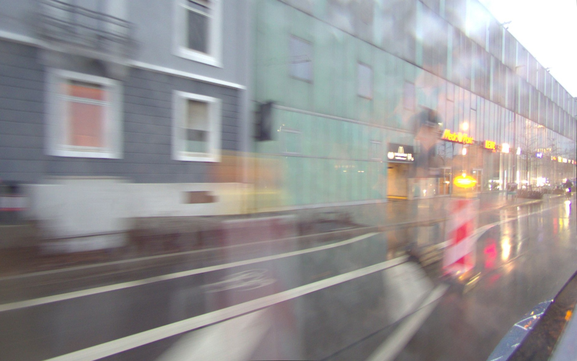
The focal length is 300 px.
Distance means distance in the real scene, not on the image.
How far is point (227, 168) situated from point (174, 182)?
6.95ft

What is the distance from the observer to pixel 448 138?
23671 mm

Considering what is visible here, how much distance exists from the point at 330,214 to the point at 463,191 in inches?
758

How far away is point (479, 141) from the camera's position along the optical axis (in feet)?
91.8

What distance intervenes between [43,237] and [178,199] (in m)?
5.54

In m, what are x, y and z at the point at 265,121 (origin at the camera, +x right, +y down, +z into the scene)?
(-0.75, -2.11, 11.92)

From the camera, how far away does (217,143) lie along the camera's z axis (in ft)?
37.1

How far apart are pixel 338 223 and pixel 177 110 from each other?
21.8 ft

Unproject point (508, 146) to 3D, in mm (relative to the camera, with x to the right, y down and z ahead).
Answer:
(24685, -3296, 32846)

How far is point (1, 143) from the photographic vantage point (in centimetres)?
759

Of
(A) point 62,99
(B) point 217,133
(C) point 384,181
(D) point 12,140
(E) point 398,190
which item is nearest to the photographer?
(D) point 12,140

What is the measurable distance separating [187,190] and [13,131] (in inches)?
191

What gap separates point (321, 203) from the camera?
592 inches

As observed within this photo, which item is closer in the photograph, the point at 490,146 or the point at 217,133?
the point at 217,133

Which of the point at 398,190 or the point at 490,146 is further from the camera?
the point at 490,146

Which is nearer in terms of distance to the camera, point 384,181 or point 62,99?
point 62,99

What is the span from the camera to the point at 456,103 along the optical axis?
2477 cm

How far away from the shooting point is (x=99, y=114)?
9112 mm

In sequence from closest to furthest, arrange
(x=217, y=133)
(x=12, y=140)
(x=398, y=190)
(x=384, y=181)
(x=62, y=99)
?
1. (x=12, y=140)
2. (x=62, y=99)
3. (x=217, y=133)
4. (x=384, y=181)
5. (x=398, y=190)

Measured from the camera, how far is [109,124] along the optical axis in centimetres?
910

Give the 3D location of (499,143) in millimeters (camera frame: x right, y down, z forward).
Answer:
(22136, -3387, 30828)

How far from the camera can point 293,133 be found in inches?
547

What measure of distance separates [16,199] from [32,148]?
4.84 ft
